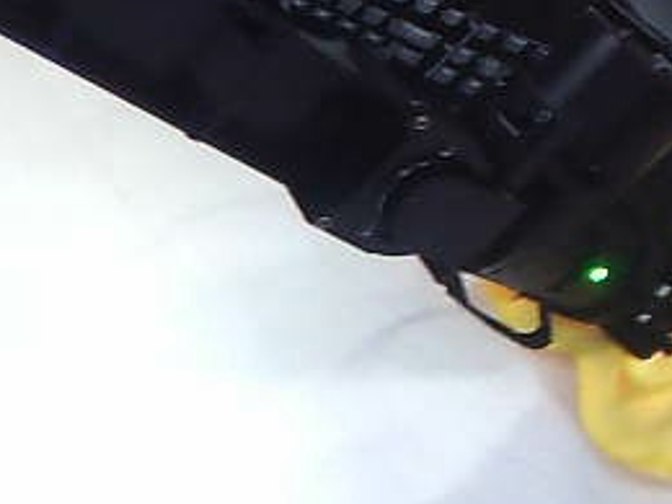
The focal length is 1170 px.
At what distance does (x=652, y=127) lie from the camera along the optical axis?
46.6 centimetres

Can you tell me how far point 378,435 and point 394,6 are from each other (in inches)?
11.71

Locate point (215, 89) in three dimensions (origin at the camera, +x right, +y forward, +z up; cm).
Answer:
(-3.9, 37.9, 5.3)

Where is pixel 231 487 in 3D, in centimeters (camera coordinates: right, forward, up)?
(-4.8, 53.4, -10.7)

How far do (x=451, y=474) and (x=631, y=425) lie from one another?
0.087 meters

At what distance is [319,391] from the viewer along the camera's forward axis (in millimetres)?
580

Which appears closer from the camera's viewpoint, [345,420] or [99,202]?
[345,420]

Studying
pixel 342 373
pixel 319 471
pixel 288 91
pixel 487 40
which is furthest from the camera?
pixel 487 40

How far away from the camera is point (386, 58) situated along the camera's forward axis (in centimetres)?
71.2

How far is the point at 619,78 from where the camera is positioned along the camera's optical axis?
45.8cm

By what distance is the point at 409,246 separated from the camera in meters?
0.454

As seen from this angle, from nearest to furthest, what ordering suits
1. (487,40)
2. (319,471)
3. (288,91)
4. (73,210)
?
(288,91), (319,471), (73,210), (487,40)

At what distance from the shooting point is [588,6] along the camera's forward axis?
2.444ft

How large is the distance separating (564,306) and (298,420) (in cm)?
13.5

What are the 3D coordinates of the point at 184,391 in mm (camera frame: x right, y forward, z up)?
(-73, 569, -68)

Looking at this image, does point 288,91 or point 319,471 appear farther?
point 319,471

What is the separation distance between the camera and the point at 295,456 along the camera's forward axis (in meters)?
0.552

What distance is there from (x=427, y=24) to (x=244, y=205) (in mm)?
168

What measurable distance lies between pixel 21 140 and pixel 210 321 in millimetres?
179

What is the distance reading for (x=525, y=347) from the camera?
0.624 m

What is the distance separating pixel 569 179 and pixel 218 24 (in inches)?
6.85

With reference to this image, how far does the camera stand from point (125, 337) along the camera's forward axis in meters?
0.589
